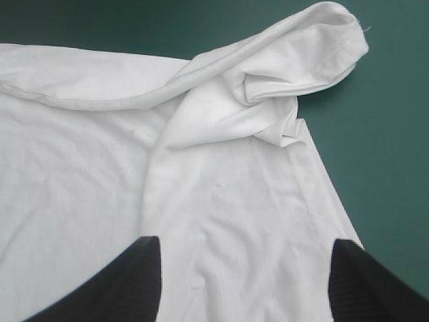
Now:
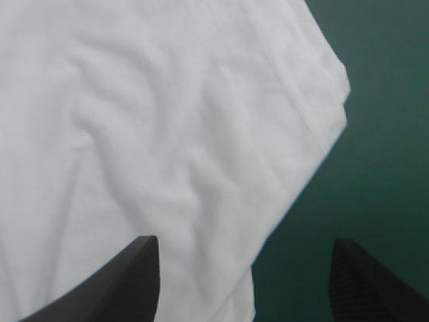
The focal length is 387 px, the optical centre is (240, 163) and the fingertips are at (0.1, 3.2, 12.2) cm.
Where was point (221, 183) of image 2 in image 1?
out of view
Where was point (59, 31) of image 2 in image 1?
[199, 212]
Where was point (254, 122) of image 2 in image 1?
[312, 287]
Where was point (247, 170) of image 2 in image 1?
[305, 321]
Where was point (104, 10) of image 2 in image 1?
[227, 204]
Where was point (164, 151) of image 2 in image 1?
[249, 298]
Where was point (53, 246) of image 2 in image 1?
out of view
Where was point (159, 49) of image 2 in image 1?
[256, 231]
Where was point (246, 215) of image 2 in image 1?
out of view
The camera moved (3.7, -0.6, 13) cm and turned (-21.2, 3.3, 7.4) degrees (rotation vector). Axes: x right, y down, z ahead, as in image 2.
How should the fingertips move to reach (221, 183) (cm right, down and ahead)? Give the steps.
Same point in image 1: out of view, so can't triangulate
Depth by eye ≈ 22.3 cm
Right of the camera = (x - centre x) · depth / focal length = (221 - 240) · 22.3 / 387 = -1.1 cm
Down from the camera = (y - centre y) · depth / focal length = (183 - 163) · 22.3 / 387 = 1.2 cm
From the fingertips = (right, down, depth) - fingertips = (-1.1, 1.2, 22.3) - (0.1, 3.2, 12.2) = (-1.2, -2.0, 10.1) cm
If I closed now, would that point be between the fingertips? no
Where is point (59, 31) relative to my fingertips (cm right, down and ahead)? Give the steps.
Same point in image 1: (199, 212)
Lens distortion: small
With the camera's turn undone = (199, 212) rotated by (21.2, -3.3, -7.4) degrees = (172, 73)
Disparity in x = 172 - 59 = 113 px
Pixels from centre = 172 - 240 = -68 px
Depth = (focal length · move right - pixels from centre · move ahead) / disparity = (387 · 3.7 - (-68) · 13) / 113 = (1431.9 - (-884)) / 113 = 2315.9 / 113 = 20.5 cm
Right of the camera = (x - centre x) · depth / focal length = (59 - 240) · 20.5 / 387 = -9.6 cm
Down from the camera = (y - centre y) · depth / focal length = (31 - 163) · 20.5 / 387 = -7.0 cm
From the fingertips = (right, down, depth) - fingertips = (-9.6, -7.0, 20.5) - (0.1, 3.2, 12.2) = (-9.7, -10.2, 8.3) cm
If I closed now, would that point be between the fingertips? no
